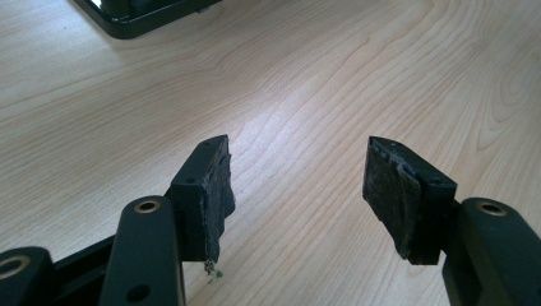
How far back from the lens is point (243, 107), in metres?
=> about 0.180 metres
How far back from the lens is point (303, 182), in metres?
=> about 0.167 metres
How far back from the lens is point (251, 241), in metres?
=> about 0.144 metres
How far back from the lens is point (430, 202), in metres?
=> about 0.070 metres
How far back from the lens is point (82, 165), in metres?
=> about 0.140 metres
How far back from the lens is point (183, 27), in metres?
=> about 0.200 metres
